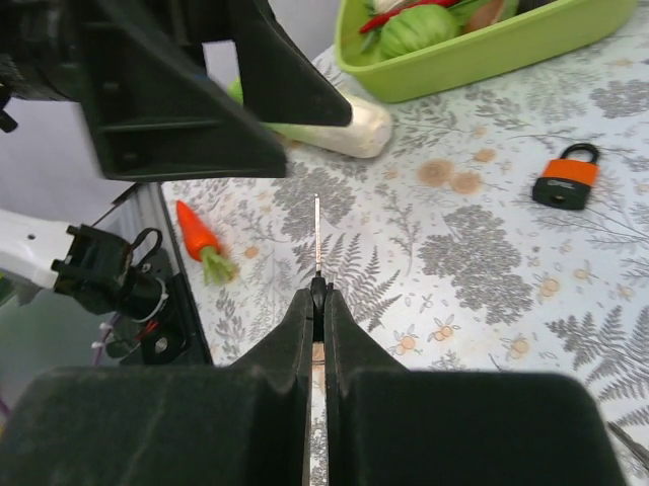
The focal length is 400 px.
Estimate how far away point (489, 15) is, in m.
0.439
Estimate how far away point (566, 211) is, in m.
0.361
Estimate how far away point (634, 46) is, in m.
0.414
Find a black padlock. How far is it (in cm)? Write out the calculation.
Position in the image: (564, 186)
Edge pixels: (548, 167), (593, 184)
Size in pixels = √((593 - 548)² + (184 - 167)²) = 48 px
Real size ≈ 4.1 cm
Distance = focal length · real size / size in pixels = 400 · 4.1 / 48 = 34.2 cm
